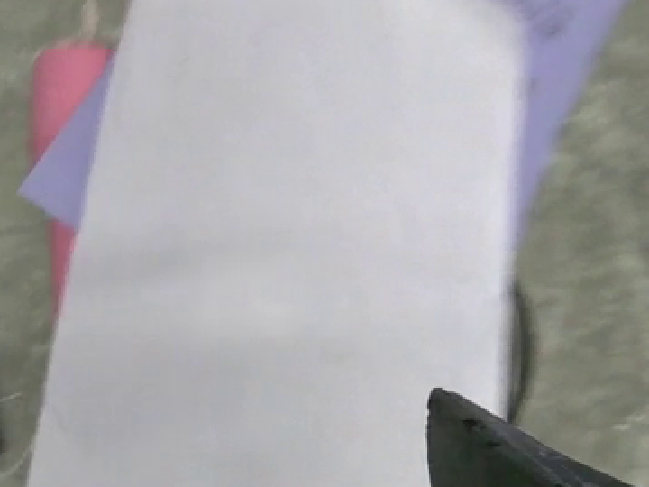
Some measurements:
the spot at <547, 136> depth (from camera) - 442 mm
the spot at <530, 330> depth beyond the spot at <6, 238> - 96 mm
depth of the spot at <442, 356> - 366 mm
